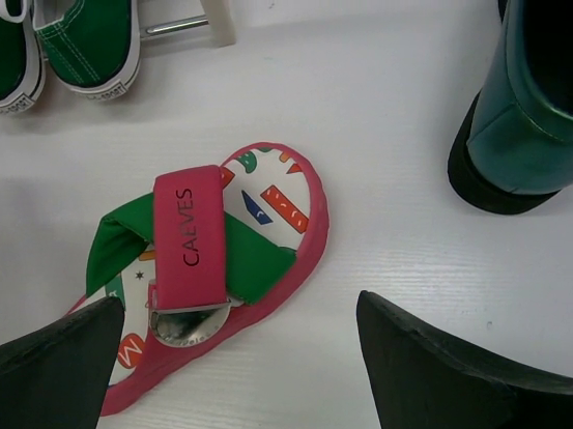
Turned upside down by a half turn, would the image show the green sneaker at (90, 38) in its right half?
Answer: Yes.
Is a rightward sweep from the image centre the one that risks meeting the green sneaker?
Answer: No.
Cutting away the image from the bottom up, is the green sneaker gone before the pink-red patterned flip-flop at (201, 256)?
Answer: No.
